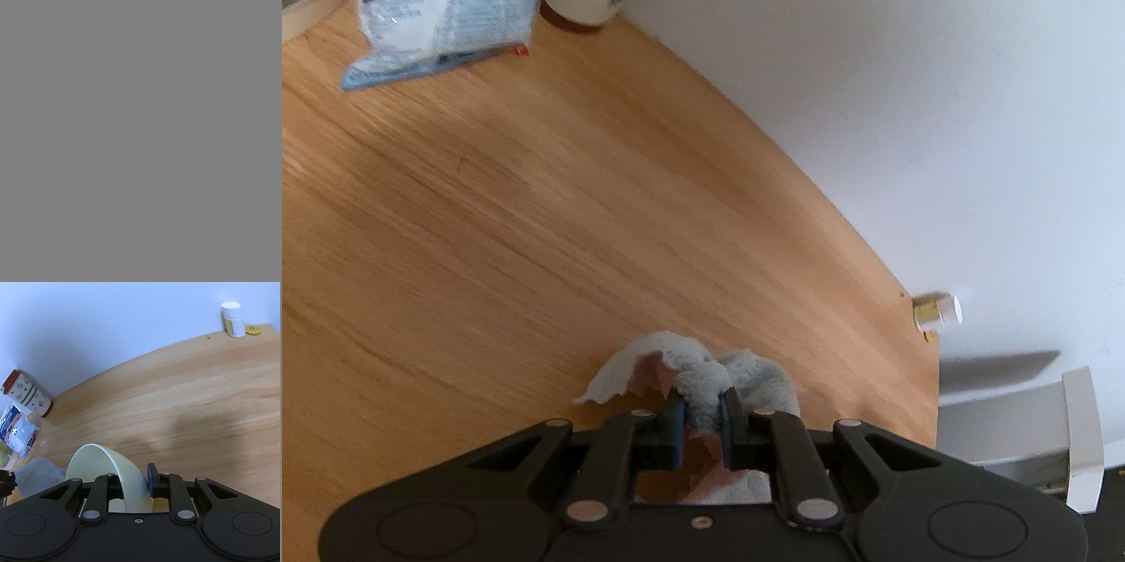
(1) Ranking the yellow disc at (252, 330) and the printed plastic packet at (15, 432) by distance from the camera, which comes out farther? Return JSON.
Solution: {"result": "printed plastic packet"}
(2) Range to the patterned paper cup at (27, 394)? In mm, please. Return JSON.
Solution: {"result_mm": 388}
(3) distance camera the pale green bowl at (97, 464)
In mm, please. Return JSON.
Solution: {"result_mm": 164}
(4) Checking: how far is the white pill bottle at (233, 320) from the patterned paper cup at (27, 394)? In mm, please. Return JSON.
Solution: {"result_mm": 540}
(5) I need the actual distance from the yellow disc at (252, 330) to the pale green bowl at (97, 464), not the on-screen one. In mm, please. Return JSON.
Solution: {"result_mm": 366}
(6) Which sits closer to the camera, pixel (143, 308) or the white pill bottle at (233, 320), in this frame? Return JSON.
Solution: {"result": "white pill bottle at (233, 320)"}
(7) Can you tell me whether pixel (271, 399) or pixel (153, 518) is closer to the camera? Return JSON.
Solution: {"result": "pixel (153, 518)"}
